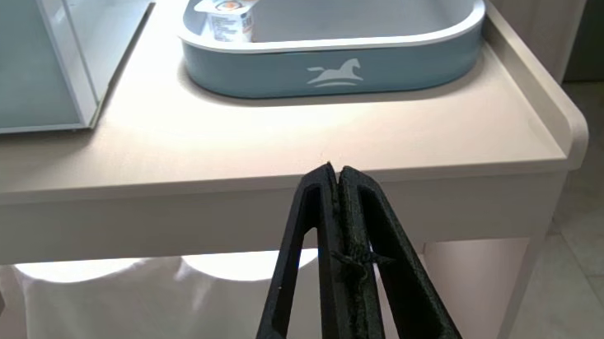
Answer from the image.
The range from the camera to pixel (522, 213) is 50.2 cm.
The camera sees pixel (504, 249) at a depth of 59.6 cm.
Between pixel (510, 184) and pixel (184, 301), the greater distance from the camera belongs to pixel (184, 301).
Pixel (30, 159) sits 49.8 cm from the camera.
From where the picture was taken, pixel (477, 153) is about 47.1 cm away.
